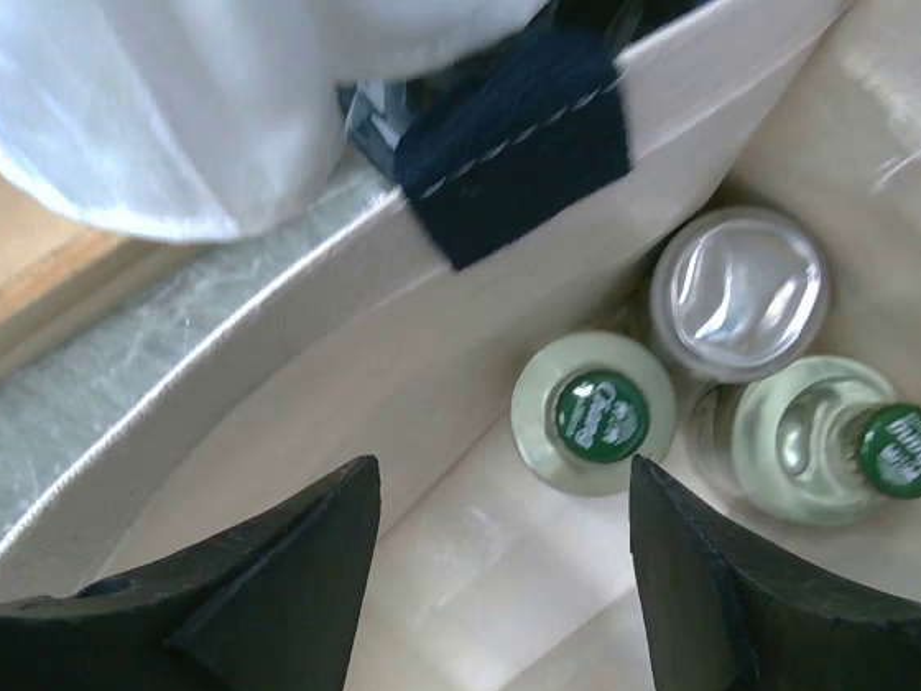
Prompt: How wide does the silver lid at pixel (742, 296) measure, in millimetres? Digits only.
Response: 56

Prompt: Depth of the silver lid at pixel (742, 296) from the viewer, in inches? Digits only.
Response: 7.9

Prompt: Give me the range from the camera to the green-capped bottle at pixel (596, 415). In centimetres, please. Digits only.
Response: 18.2

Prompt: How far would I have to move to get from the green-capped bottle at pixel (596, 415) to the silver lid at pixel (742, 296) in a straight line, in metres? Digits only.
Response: 0.062

